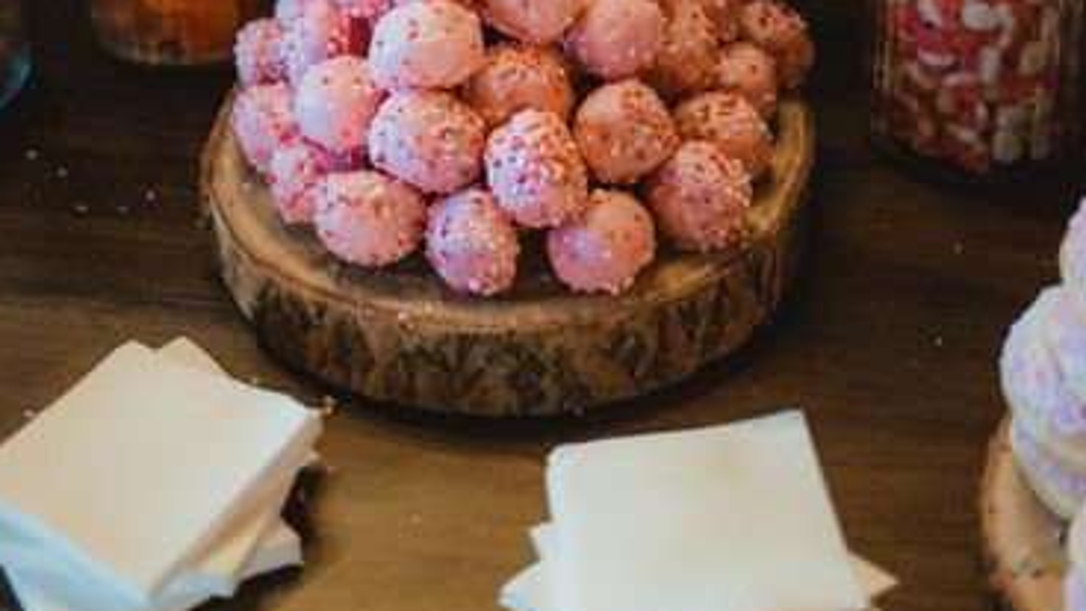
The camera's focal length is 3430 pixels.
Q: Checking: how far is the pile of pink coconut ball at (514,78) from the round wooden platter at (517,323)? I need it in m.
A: Best guess: 0.10 meters.
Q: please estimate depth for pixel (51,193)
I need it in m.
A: Roughly 1.49 meters from the viewpoint.
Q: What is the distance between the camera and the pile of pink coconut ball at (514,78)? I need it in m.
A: Close to 1.34 meters.
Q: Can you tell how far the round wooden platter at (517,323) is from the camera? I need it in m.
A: 1.33 meters, roughly.
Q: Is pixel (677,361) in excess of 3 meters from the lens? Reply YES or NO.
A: NO.
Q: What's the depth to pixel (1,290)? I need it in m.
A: Close to 1.43 meters.
